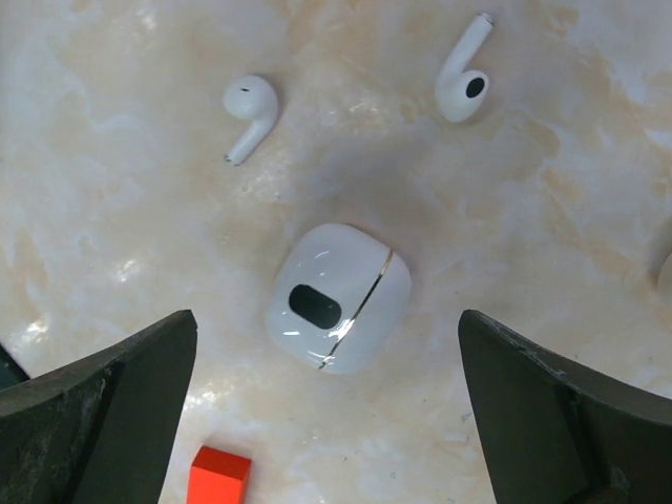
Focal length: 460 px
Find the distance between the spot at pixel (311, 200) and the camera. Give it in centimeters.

16.7

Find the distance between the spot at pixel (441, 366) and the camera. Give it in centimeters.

18.2

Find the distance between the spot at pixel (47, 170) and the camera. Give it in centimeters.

18.2

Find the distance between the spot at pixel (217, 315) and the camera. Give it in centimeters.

19.1

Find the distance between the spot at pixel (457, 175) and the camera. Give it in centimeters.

15.6

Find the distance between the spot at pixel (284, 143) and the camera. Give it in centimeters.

16.2

